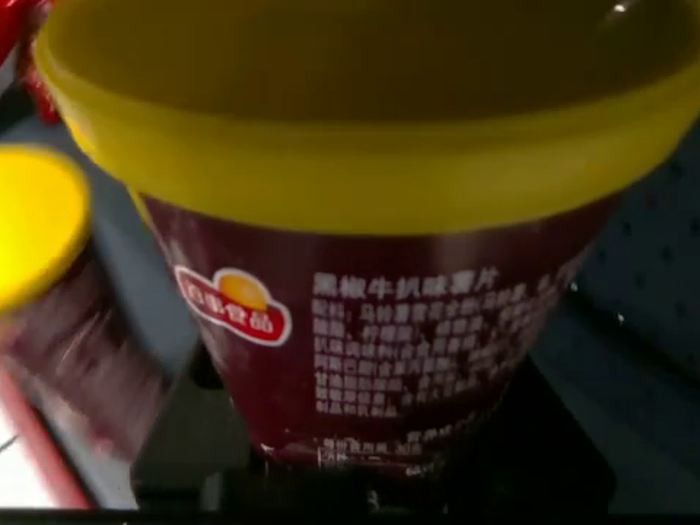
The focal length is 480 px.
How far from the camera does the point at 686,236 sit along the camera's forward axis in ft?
0.90

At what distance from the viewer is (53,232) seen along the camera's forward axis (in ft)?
0.49

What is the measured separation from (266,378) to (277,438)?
1.5 cm

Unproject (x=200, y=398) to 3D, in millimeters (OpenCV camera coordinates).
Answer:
(-27, 25, 84)

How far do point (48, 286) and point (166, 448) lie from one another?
9.7 cm

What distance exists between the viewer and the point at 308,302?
51 millimetres

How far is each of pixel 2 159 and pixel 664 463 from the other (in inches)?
16.51

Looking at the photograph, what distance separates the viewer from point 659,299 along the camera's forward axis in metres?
0.30

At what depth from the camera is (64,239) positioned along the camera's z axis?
5.85 inches

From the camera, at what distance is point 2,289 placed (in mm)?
136

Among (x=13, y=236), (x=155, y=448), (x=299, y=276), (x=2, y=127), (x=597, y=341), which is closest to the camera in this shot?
(x=299, y=276)

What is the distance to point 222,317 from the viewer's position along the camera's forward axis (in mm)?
58

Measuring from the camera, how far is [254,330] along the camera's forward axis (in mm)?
56

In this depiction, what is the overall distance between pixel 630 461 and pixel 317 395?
1.192 feet

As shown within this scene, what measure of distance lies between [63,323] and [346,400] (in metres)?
0.13

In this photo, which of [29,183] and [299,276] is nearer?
[299,276]

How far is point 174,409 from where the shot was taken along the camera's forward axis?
0.268 feet

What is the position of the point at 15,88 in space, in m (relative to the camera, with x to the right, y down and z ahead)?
(-0.375, -0.196, 0.497)

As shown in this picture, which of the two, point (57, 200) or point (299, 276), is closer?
point (299, 276)

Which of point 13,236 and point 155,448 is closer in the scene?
point 155,448

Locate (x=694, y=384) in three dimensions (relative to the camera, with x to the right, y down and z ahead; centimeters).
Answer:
(20.9, 7.5, 31.2)

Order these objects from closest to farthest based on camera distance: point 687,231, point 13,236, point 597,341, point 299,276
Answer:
point 299,276 < point 13,236 < point 687,231 < point 597,341
